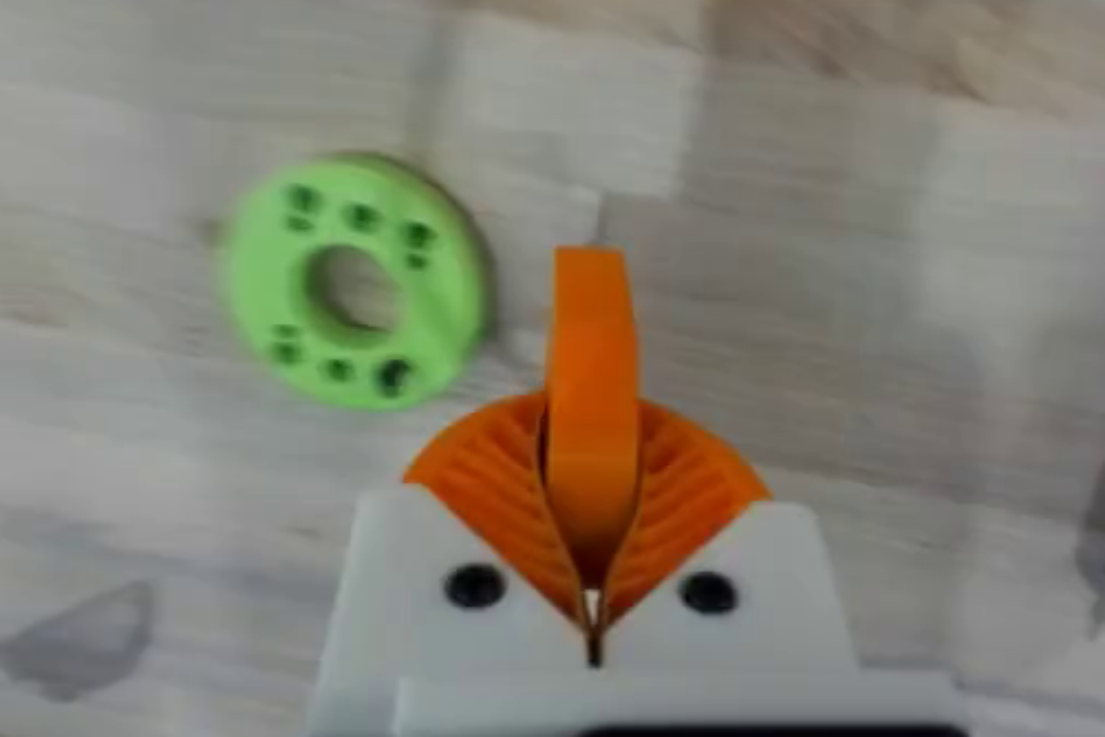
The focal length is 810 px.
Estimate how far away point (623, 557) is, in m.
0.158
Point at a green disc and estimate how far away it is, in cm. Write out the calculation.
Position in the image: (349, 199)
Edge pixels: (226, 282), (484, 282)
Size in pixels = 484 - 226 = 258 px
True size ~ 8.9 cm
Distance from the camera = focal length * true size / size in pixels = 810 * 8.9 / 258 = 27.9 cm
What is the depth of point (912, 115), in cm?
25.3
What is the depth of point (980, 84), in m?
0.247
